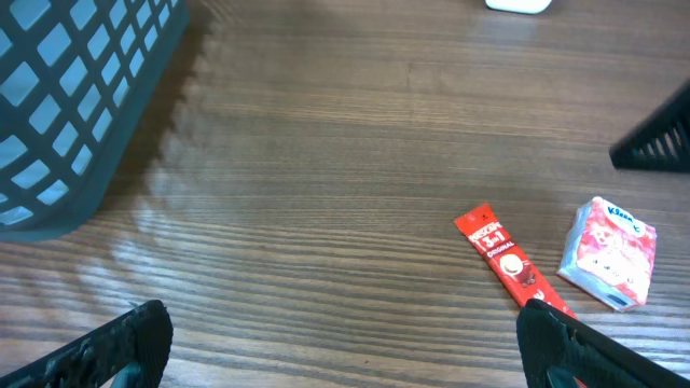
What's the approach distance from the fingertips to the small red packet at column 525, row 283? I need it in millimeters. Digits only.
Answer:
134
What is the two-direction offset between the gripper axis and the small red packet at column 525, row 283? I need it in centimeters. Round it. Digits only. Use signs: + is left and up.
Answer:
[-14, -10]
